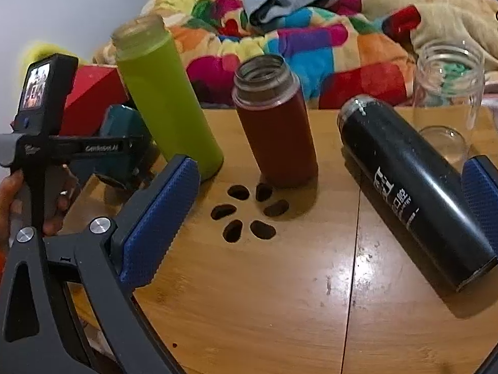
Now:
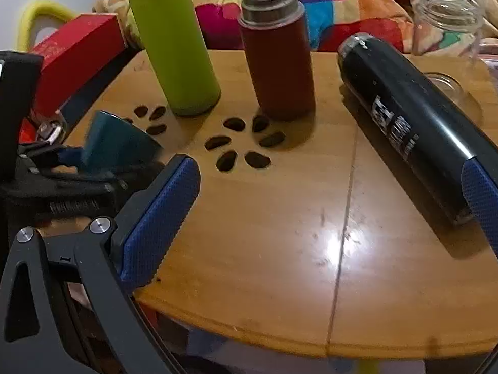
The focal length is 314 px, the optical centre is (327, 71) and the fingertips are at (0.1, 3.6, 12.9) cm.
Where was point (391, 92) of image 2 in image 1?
[392, 162]
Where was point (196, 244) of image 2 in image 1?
[210, 314]
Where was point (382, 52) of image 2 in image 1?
[382, 115]
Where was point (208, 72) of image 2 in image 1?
[209, 140]
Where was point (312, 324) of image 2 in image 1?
out of view
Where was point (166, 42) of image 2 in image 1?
[164, 114]
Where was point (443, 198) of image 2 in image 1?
[444, 266]
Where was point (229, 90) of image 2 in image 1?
[231, 156]
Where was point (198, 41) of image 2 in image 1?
[195, 109]
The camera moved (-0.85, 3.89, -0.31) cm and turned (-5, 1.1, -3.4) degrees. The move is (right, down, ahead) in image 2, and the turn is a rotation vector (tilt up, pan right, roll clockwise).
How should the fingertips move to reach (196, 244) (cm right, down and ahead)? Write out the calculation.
In image 1: (210, 314)
Lens distortion: too large to triangulate
Estimated depth ≈ 20.6 cm
Right of the camera ≈ -10.4 cm
Down from the camera ≈ 13.7 cm
Offset = (right, down, depth) - fingertips = (-10.4, 13.7, 20.6) - (0.1, 3.6, 12.9) = (-10.5, 10.1, 7.7) cm
Between the fingers? no
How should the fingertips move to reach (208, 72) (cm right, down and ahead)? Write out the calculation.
In image 1: (209, 140)
Lens distortion: too large to triangulate
Estimated depth ≈ 32.3 cm
Right of the camera ≈ -12.9 cm
Down from the camera ≈ 0.1 cm
Offset = (right, down, depth) - fingertips = (-12.9, 0.1, 32.3) - (0.1, 3.6, 12.9) = (-13.0, -3.5, 19.4) cm
Between the fingers? no
